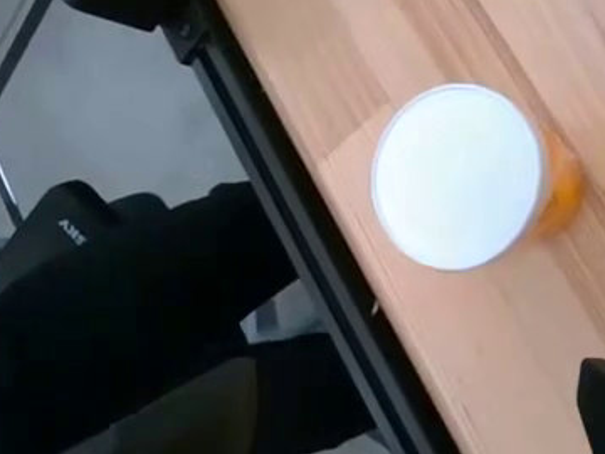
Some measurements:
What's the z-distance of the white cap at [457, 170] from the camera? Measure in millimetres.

about 133 mm

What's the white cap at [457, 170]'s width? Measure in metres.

about 0.044 m

